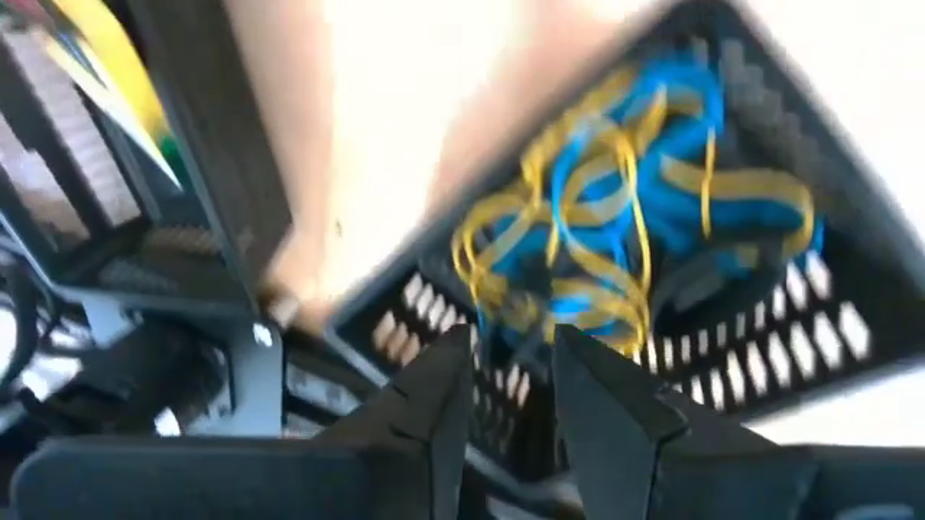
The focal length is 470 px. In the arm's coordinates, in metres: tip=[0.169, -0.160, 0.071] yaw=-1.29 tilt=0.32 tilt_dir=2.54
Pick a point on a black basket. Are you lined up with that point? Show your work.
Black basket: pixel (833, 327)
Going straight down, the gripper lands at: (545, 216)
Gap right in the image ≈ 0.088 m
Gap up in the image ≈ -0.013 m
Image right, in the arm's axes = (cos(yaw), sin(yaw)) = (cos(-1.29), sin(-1.29)) = (0.277, -0.961)
Image up, in the arm's axes = (-sin(yaw), cos(yaw)) = (0.961, 0.277)
Move = gap right × image right + gap up × image up = 0.088 × (0.277, -0.961) + (-0.013) × (0.961, 0.277) = (0.012, -0.088) m
Goal = tip + move = (0.169, -0.160) + (0.012, -0.088) = (0.181, -0.248) m
Length of the move = √(0.012² + (-0.088)²) = 0.089 m
Lined up (within 0.02 m)? 0.089 ≥ 0.02, so no
